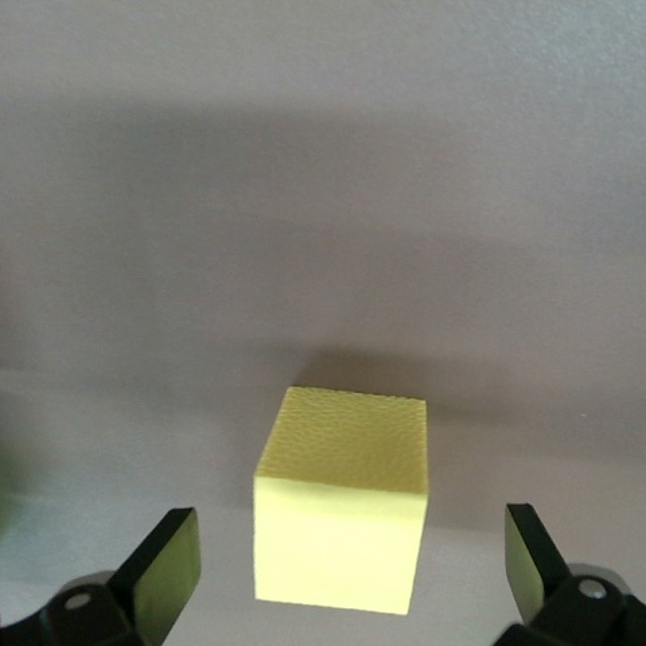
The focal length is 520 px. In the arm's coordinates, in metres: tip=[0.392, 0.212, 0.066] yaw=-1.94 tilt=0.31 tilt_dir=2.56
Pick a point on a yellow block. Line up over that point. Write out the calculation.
Yellow block: pixel (343, 518)
Spot straight below the gripper: (357, 481)
Offset right in the image ≈ -0.005 m
Offset up in the image ≈ -0.010 m
Image right, in the arm's axes = (cos(yaw), sin(yaw)) = (cos(-1.94), sin(-1.94)) = (-0.361, -0.933)
Image up, in the arm's axes = (-sin(yaw), cos(yaw)) = (0.933, -0.361)
Move = offset right × image right + offset up × image up = -0.005 × (-0.361, -0.933) + (-0.010) × (0.933, -0.361) = (-0.008, 0.008) m
New position = tip + move = (0.392, 0.212) + (-0.008, 0.008) = (0.384, 0.220) m
Length of the move = √((-0.008)² + 0.008²) = 0.011 m
Already lined up (within 0.02 m)? 0.011 < 0.02, so yes
